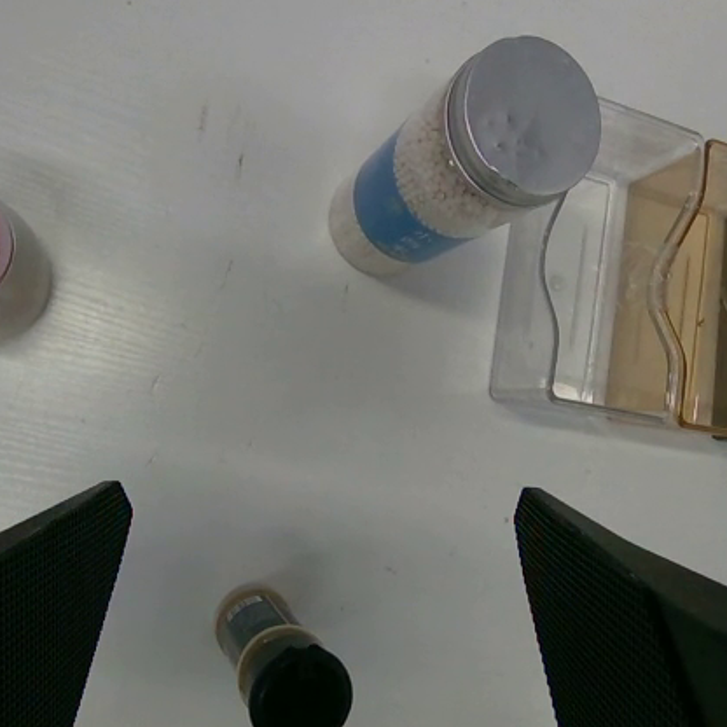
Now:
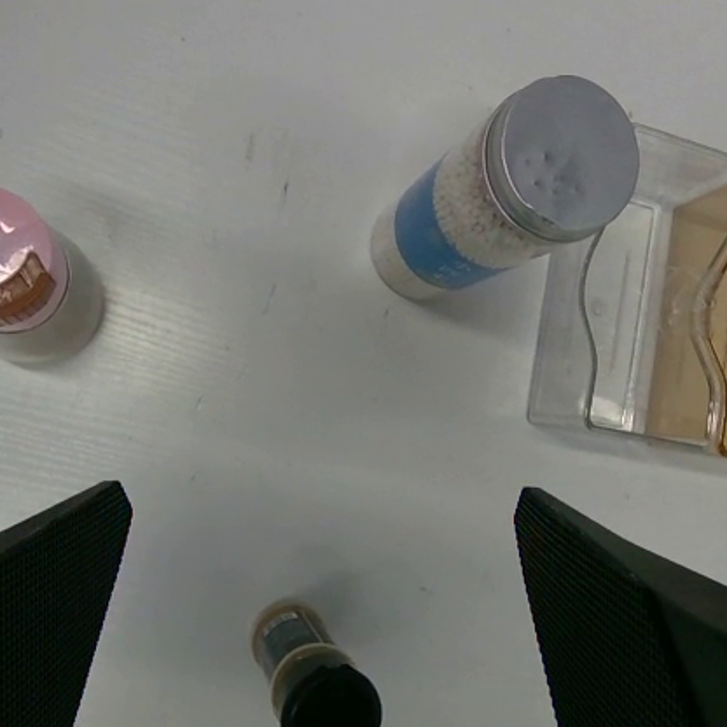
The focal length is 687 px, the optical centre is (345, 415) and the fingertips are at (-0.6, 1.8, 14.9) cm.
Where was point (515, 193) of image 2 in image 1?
[479, 155]
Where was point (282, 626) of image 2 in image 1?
[246, 610]
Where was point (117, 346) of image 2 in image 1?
[67, 325]
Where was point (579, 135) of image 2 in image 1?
[541, 96]
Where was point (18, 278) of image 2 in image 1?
out of view
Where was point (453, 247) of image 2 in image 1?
[415, 216]
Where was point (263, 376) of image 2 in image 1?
[221, 355]
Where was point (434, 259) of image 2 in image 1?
[395, 230]
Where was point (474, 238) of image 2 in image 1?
[436, 206]
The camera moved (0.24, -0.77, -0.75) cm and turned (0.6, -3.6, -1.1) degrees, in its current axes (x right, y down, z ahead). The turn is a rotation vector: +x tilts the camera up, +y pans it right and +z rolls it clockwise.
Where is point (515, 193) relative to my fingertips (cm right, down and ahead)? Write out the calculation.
In image 1: (479, 155)
Lens distortion: small
Without the rotation = (479, 155) rotated by (-0.6, 3.6, 1.1) degrees = (529, 163)
Shift in y = 163 - 193 = -30 px
Pixels from centre = 163 - 415 = -252 px
Depth = (focal length * move down - pixels from centre * move ahead) / shift = (687 * (-0.77) - (-252) * (-0.75)) / (-30) = (-528.99 - 189) / (-30) = -717.99 / (-30) = 23.9 cm
Right of the camera = (x - centre x) * depth / focal length = (515 - 345) * 23.9 / 687 = 5.9 cm
Down from the camera = (y - centre y) * depth / focal length = (193 - 415) * 23.9 / 687 = -7.7 cm
From the fingertips = (right, down, depth) - fingertips = (5.9, -7.7, 23.9) - (-0.6, 1.8, 14.9) = (6.5, -9.5, 9.0) cm
Would closing now pinch that exact spot? no
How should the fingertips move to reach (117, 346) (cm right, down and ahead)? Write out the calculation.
In image 1: (67, 325)
Lens distortion: small
Without the rotation = (67, 325) rotated by (-0.6, 3.6, 1.1) degrees = (118, 329)
Shift in y = 329 - 346 = -17 px
Pixels from centre = 329 - 415 = -86 px
Depth = (focal length * move down - pixels from centre * move ahead) / shift = (687 * (-0.77) - (-86) * (-0.75)) / (-17) = (-528.99 - 64.5) / (-17) = -593.49 / (-17) = 34.9 cm
Right of the camera = (x - centre x) * depth / focal length = (117 - 345) * 34.9 / 687 = -11.6 cm
Down from the camera = (y - centre y) * depth / focal length = (346 - 415) * 34.9 / 687 = -3.5 cm
From the fingertips = (right, down, depth) - fingertips = (-11.6, -3.5, 34.9) - (-0.6, 1.8, 14.9) = (-11.0, -5.3, 20.0) cm
Would closing now pinch that exact spot? no
